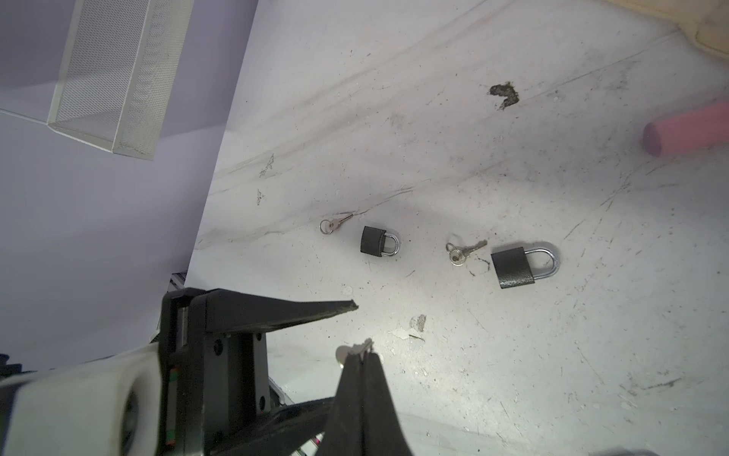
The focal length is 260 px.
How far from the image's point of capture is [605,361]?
20.6 cm

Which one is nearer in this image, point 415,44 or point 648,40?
point 648,40

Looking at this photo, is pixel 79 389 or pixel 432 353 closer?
pixel 79 389

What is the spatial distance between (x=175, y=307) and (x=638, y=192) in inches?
13.41

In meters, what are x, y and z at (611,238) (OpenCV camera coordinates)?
(0.209, 0.014, 0.212)

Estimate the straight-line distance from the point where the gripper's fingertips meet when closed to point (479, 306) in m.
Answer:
0.205

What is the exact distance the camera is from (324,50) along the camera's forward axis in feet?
1.367

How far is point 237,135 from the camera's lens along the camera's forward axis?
0.523m

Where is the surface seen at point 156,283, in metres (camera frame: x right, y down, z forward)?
(-0.453, 0.131, 0.569)

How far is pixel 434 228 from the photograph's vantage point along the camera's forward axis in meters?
0.290

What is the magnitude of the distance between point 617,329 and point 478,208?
140 millimetres

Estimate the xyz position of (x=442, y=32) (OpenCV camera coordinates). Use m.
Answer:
(0.100, -0.214, 0.312)

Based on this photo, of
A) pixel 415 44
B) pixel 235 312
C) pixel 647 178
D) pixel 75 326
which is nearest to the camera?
pixel 235 312

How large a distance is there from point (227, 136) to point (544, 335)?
0.605 m

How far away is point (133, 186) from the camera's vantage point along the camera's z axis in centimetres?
48.9

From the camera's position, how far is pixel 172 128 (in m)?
0.514

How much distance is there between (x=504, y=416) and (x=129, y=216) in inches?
26.07

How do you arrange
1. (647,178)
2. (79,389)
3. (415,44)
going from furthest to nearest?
(415,44) → (647,178) → (79,389)

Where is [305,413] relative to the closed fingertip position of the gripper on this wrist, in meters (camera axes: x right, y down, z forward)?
(-0.030, 0.053, 0.053)

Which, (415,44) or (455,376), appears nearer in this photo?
(455,376)

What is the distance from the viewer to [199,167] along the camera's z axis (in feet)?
1.875

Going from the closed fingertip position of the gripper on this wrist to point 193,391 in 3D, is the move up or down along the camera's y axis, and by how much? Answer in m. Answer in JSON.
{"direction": "down", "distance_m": 0.028}

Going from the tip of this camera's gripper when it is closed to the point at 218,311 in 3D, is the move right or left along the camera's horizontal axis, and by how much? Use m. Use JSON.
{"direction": "left", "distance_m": 0.076}

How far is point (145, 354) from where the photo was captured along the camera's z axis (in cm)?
9.3

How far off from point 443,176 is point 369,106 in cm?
14.7

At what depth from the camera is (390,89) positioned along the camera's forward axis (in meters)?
0.342

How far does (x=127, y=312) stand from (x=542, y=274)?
2.423 ft
